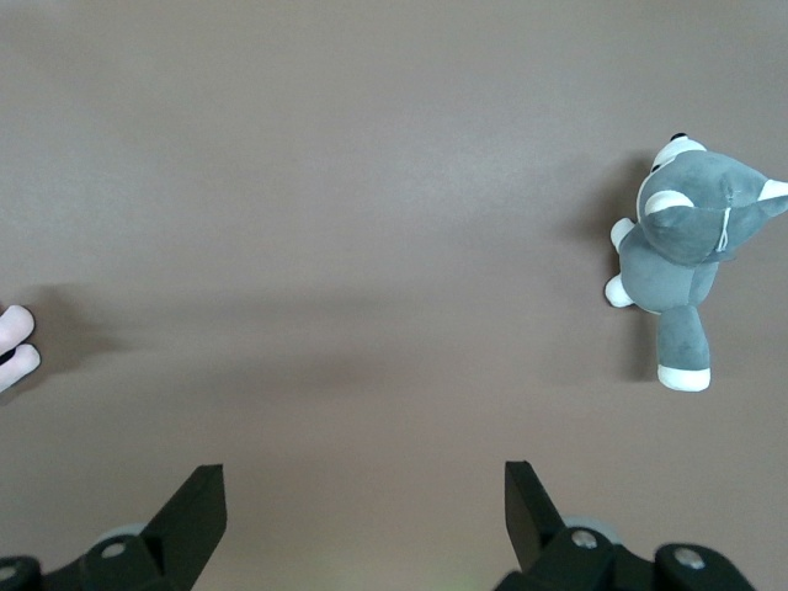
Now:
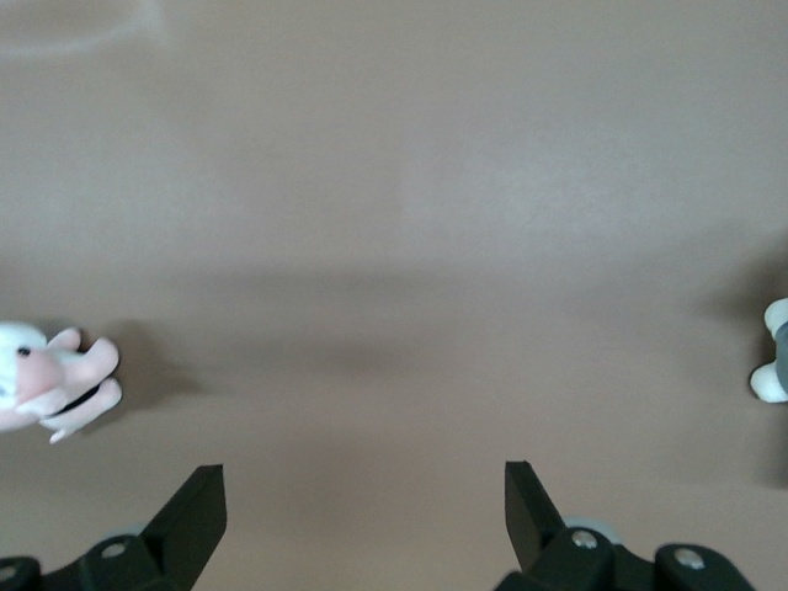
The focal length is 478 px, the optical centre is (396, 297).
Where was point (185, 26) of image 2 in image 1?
out of view
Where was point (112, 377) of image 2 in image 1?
[28, 341]
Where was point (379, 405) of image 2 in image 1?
[292, 344]
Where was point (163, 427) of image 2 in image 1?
[85, 387]
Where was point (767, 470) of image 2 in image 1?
[624, 366]
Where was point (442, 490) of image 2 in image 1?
[356, 416]
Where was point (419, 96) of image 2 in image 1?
[304, 58]
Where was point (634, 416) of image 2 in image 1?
[515, 331]
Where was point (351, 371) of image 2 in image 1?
[263, 314]
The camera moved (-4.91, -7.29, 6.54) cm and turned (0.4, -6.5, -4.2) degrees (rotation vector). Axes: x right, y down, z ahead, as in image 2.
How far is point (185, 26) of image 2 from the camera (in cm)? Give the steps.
Same point in image 1: out of view, so can't triangulate
Estimated depth ≈ 55.0 cm
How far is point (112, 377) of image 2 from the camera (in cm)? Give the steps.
Same point in image 1: (28, 341)
Lens distortion: small
With the camera's turn undone = (28, 341) rotated by (-0.4, 6.5, 4.2) degrees = (105, 318)
Shift in y = 318 - 377 = -59 px
Pixels from centre = 318 - 297 = 21 px
Depth = (focal length × move down - pixels from centre × move ahead) / shift = (478 × (-7.29) - 21 × 6.54) / (-59) = (-3484.62 - 137.34) / (-59) = -3621.96 / (-59) = 61.4 cm
